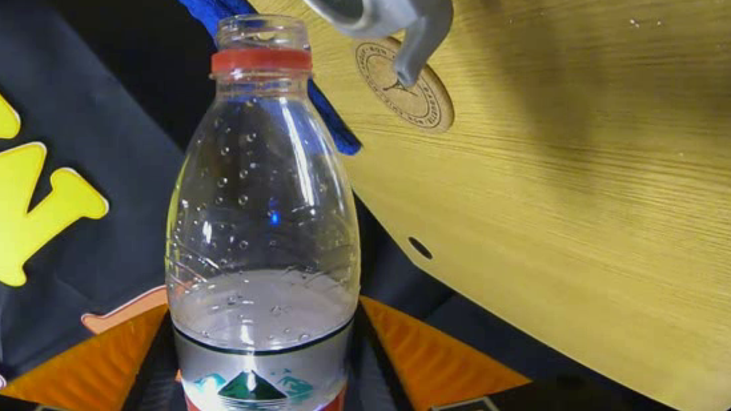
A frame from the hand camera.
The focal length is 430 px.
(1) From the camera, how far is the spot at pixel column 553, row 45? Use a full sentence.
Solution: From the viewpoint of this photo, the spot at pixel column 553, row 45 is 5.5 inches away.
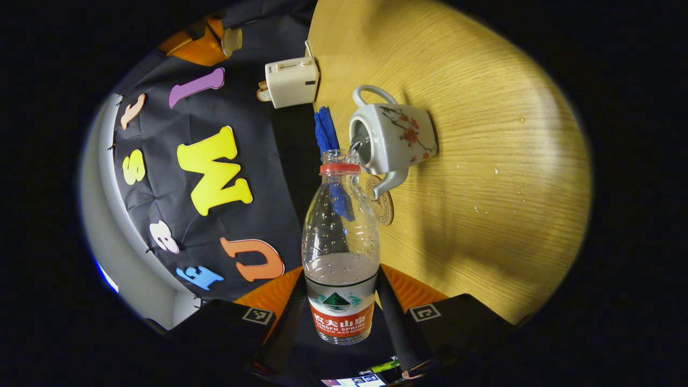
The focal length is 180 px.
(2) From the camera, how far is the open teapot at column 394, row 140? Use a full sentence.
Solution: From the viewpoint of this photo, the open teapot at column 394, row 140 is 3.7 inches away.
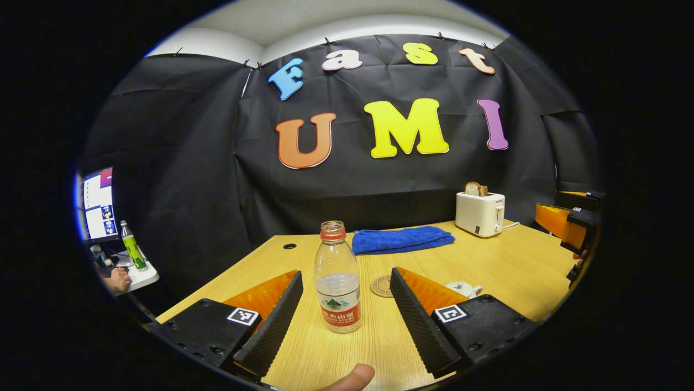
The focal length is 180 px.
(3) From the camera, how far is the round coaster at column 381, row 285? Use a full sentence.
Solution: From the viewpoint of this photo, the round coaster at column 381, row 285 is 11.9 inches away.
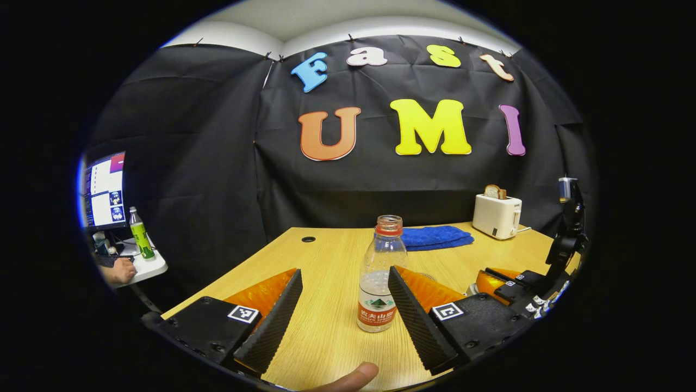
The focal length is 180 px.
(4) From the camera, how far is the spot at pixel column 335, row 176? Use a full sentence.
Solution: From the viewpoint of this photo, the spot at pixel column 335, row 176 is 26.9 inches away.
